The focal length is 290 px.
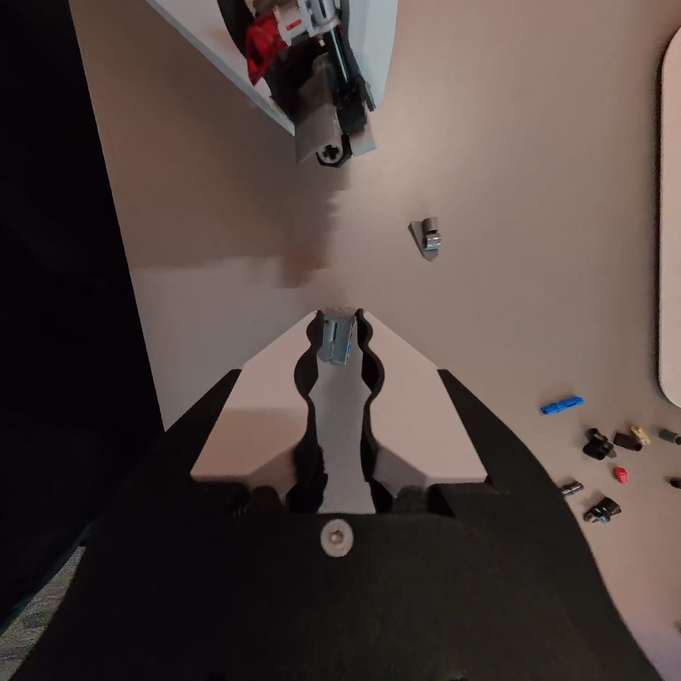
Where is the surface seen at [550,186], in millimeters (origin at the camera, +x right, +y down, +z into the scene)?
(120, -88, 163)

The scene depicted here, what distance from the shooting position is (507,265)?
0.168 meters

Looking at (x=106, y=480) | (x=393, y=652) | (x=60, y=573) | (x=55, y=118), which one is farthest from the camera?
(x=60, y=573)

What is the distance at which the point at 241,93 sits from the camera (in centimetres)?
14.7

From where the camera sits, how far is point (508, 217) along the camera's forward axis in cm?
16.4

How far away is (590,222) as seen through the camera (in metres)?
0.167

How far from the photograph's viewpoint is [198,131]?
0.486ft

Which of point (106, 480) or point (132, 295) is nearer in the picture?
point (132, 295)

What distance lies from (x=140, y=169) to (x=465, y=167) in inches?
6.84

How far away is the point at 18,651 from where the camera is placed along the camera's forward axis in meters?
1.054

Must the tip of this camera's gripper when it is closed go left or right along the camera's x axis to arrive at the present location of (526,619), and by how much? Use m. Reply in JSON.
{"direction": "right", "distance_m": 0.026}

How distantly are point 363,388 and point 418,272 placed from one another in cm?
7.5

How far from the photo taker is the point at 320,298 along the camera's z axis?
0.537 ft

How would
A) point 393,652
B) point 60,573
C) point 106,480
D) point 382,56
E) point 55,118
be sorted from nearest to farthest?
1. point 393,652
2. point 382,56
3. point 55,118
4. point 106,480
5. point 60,573

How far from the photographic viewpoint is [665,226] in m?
0.166

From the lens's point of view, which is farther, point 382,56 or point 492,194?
point 492,194

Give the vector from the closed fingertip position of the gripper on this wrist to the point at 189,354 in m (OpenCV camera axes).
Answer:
(-0.087, 0.023, 0.011)

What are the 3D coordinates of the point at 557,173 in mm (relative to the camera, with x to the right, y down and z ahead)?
(123, -94, 162)

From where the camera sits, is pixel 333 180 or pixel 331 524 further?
pixel 333 180

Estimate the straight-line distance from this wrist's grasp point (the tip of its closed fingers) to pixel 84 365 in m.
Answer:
0.152

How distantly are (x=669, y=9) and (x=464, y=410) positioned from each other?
0.254 metres

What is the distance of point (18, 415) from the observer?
159mm

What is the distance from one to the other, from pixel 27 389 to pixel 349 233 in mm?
200

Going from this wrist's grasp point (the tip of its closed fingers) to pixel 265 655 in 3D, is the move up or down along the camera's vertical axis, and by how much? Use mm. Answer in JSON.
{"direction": "down", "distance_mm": 57}

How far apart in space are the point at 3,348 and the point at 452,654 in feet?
0.752

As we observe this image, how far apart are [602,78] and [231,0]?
0.650 ft

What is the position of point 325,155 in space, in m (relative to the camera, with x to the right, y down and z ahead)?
(-0.005, -0.058, 0.090)
